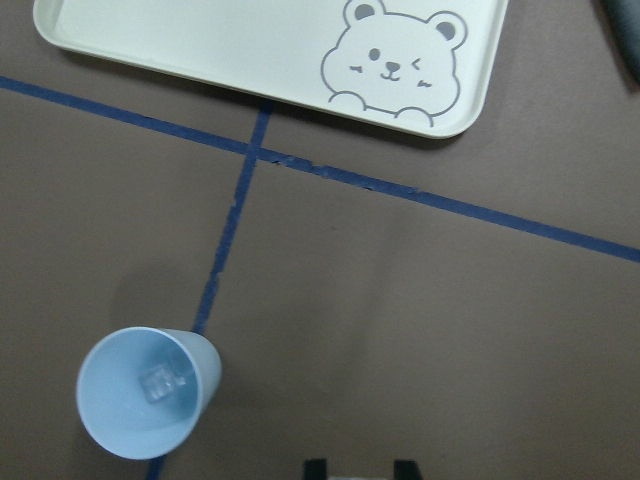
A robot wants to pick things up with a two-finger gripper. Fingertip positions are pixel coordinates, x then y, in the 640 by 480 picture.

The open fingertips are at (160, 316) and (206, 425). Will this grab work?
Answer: Yes

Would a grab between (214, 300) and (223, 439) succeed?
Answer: No

